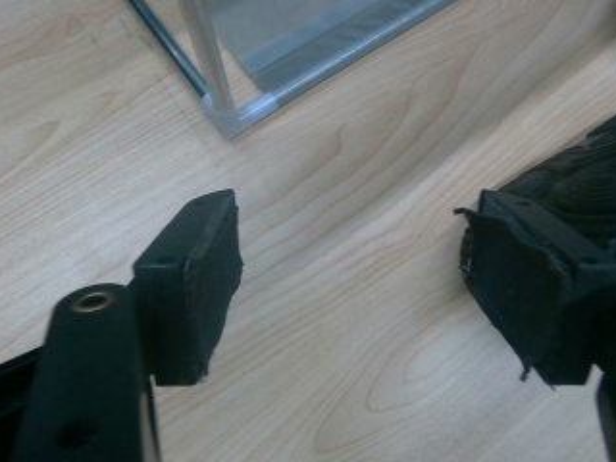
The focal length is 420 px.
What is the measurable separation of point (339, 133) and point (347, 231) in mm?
59

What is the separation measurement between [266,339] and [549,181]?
15.1cm

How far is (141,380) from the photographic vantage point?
5.7cm

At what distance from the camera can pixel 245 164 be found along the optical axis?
23.4 cm

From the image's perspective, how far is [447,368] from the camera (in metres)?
0.198

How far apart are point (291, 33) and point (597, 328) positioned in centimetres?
24.3

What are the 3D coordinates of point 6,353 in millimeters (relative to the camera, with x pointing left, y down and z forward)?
(143, 58, 204)

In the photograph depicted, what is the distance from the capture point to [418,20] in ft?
0.862

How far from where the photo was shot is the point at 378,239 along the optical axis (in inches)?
8.62

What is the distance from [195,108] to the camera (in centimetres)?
24.5

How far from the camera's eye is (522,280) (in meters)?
0.083

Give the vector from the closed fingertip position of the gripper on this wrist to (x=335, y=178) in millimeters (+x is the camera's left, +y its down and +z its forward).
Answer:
(-6, -25, 123)

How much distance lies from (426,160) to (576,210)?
9.3 centimetres

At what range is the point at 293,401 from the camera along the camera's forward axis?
0.195 metres

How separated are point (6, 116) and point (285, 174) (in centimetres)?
16.4

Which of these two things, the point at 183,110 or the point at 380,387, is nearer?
the point at 380,387

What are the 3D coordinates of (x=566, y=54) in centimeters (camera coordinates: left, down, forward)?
(-16.4, -11.2, 25.5)

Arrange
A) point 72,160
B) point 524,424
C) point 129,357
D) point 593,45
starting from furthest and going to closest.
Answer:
1. point 593,45
2. point 72,160
3. point 524,424
4. point 129,357

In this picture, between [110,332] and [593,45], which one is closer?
[110,332]

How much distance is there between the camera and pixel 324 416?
192 mm

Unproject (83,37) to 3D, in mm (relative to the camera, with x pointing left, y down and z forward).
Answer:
(138, -119, 262)

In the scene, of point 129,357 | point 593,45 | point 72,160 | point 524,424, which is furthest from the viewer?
point 593,45

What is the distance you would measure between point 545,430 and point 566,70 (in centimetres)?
21.0

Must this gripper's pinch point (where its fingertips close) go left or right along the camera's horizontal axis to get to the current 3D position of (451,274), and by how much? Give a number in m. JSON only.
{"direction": "right", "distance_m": 0.064}

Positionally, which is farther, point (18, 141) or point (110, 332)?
point (18, 141)

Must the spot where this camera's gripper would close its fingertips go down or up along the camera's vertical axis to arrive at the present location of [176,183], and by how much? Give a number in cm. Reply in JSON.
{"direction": "up", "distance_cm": 2.1}

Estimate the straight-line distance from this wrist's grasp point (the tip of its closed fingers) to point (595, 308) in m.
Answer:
0.058
